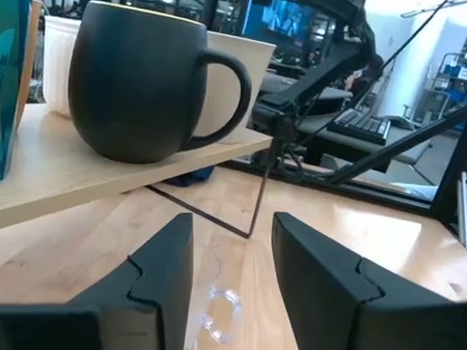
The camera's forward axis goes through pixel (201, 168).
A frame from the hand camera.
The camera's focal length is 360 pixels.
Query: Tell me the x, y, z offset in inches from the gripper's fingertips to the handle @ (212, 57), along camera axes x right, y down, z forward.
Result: (-0.1, -3.9, 5.8)
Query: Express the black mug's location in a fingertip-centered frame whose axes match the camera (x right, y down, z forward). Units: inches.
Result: (-1.8, -3.6, 4.7)
